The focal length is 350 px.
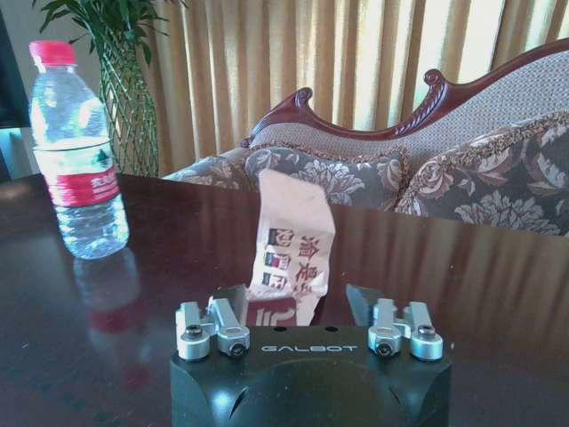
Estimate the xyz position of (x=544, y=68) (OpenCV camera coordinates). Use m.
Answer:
(0.945, -0.532, 1.241)

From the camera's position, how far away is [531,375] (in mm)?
221

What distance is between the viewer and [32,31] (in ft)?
6.871

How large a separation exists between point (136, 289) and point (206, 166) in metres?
1.234

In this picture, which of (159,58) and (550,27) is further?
(159,58)

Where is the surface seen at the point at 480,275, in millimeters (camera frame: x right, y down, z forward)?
(185, 55, 322)

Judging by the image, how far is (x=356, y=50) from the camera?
6.479 feet

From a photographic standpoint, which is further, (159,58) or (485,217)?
(159,58)

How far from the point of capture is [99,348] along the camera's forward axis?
25.1cm

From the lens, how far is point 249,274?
13.19 inches

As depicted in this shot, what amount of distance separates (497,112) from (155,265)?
4.629ft

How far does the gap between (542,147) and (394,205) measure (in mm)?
509

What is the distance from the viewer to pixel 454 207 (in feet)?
3.986

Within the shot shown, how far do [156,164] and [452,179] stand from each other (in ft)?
5.315

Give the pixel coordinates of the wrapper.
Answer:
(292, 249)

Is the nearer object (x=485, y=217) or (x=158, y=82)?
(x=485, y=217)

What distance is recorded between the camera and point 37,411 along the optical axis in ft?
0.677

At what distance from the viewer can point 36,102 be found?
1.020ft
